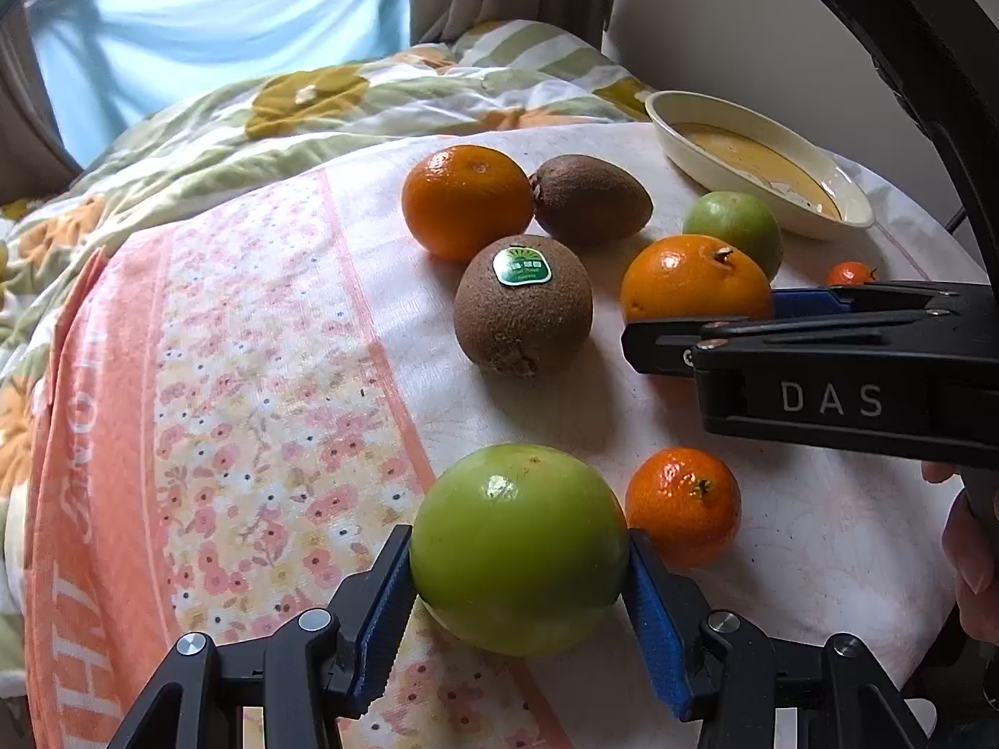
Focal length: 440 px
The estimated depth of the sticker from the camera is 13.8 centimeters.
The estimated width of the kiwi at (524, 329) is 4.6 centimeters.
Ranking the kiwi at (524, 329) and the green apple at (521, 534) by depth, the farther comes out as the kiwi.
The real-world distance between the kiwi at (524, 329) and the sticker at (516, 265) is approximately 2.4 centimeters.
